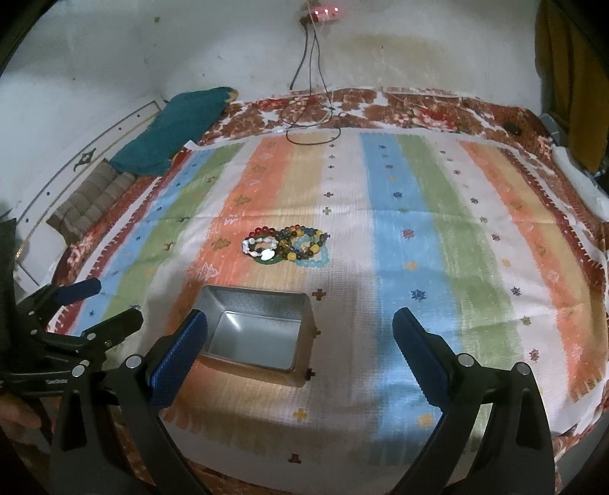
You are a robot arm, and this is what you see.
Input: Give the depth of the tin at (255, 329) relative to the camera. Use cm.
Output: It's about 29.5 centimetres away.
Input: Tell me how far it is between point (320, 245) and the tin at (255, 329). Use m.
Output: Around 0.170 metres, point to point.
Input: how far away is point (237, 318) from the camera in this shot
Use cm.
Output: 30.8 centimetres or so.
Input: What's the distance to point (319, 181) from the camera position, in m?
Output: That's 0.504 metres.
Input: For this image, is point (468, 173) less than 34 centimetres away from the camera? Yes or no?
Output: No
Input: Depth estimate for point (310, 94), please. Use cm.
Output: Somewhere near 88.1 centimetres.
